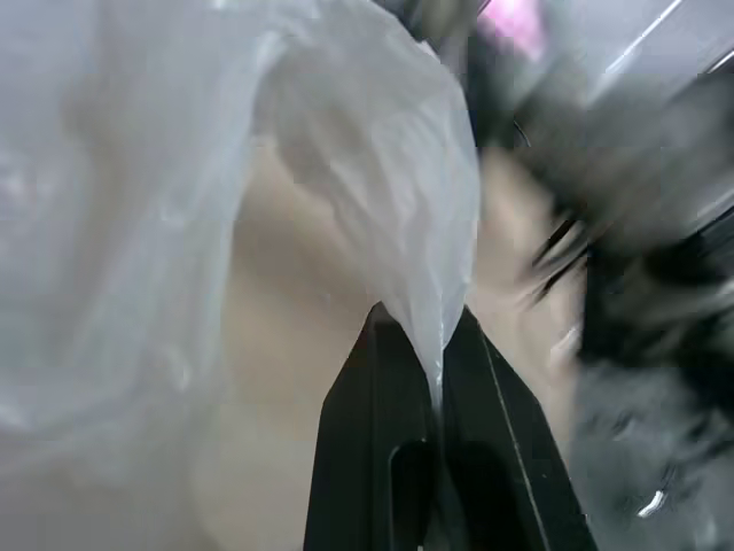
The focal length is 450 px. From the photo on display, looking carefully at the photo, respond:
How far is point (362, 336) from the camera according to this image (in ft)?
0.23

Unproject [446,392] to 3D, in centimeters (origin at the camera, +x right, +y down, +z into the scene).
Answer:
(1.1, 1.6, 6.3)

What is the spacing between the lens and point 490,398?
63 mm

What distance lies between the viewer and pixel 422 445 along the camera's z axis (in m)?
0.06

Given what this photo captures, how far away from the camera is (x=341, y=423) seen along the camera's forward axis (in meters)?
0.06

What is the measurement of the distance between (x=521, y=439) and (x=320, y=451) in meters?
0.03

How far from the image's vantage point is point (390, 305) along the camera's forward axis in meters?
0.07

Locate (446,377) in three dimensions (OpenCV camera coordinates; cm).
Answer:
(1.2, 1.4, 6.5)

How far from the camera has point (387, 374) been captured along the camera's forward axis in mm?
64

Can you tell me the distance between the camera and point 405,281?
73 millimetres

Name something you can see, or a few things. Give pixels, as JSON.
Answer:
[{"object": "plastic bag", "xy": [379, 219]}]

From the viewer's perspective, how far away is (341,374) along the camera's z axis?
6.8cm
